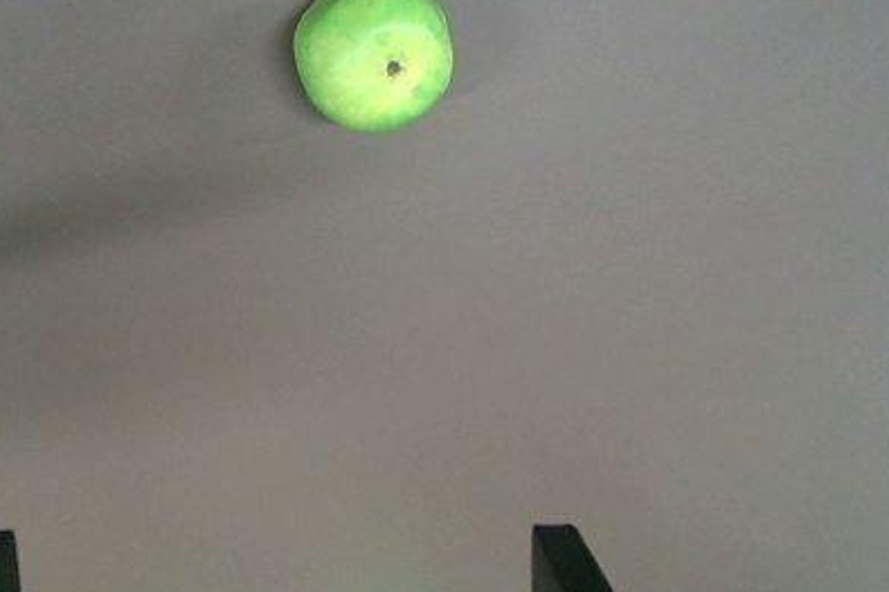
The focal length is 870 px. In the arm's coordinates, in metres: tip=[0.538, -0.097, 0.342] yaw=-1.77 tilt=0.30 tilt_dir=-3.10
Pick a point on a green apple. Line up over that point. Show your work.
Green apple: at (370, 41)
Spot straight below the gripper: (259, 84)
Error right in the image ≈ 0.053 m
Error up in the image ≈ 0.035 m
Image right, in the arm's axes = (cos(yaw), sin(yaw)) = (cos(-1.77), sin(-1.77)) = (-0.198, -0.980)
Image up, in the arm's axes = (-sin(yaw), cos(yaw)) = (0.980, -0.198)
Move = error right * image right + error up * image up = 0.053 * (-0.198, -0.980) + 0.035 * (0.980, -0.198) = (0.024, -0.059) m
Target = tip + move = (0.538, -0.097) + (0.024, -0.059) = (0.562, -0.156) m
Length of the move = sqrt(0.024^2 + (-0.059)^2) = 0.064 m
Already lined up (within 0.02 m)? 0.064 >= 0.02, so no
